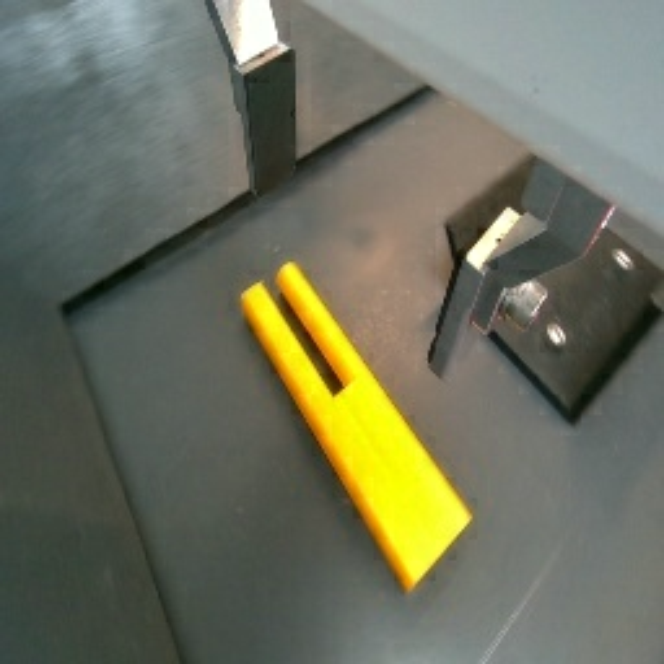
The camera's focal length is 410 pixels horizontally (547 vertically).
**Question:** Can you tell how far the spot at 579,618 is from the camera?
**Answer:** approx. 180 millimeters

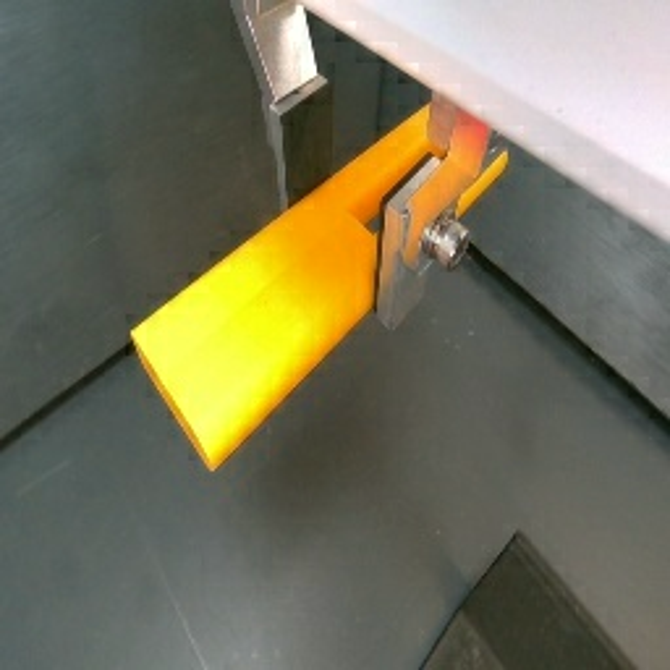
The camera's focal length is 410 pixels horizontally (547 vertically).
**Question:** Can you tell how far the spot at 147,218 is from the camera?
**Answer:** approx. 252 millimeters

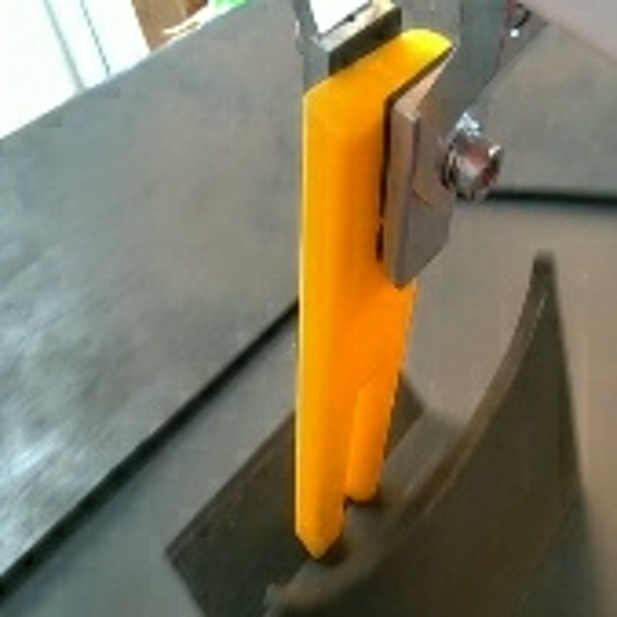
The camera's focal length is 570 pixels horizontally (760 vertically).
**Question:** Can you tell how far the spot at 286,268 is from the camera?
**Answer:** approx. 412 millimeters

